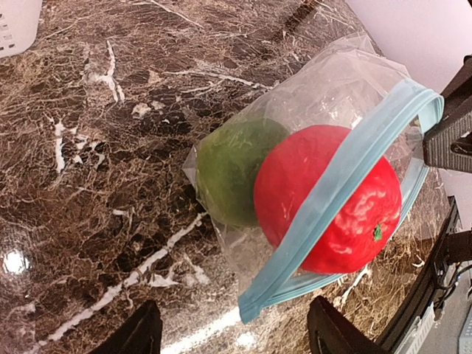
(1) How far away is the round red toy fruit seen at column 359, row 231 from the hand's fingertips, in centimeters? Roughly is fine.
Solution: 6
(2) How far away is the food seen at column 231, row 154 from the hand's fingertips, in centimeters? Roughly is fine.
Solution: 8
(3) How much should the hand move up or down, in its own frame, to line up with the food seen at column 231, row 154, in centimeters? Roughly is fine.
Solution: 4 up
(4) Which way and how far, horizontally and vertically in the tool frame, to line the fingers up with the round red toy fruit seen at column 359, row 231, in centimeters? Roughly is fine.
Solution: 5 right, 3 up
